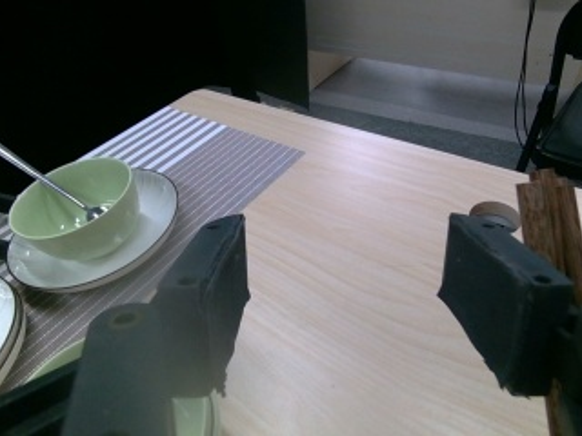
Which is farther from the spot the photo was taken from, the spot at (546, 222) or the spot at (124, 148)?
the spot at (124, 148)
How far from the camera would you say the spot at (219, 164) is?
536 millimetres
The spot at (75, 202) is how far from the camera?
442 millimetres
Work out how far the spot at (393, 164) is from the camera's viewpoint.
480 millimetres
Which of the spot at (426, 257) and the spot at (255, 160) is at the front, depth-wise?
the spot at (426, 257)
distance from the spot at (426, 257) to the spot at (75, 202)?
376 millimetres
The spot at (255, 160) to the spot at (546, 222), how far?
437 millimetres
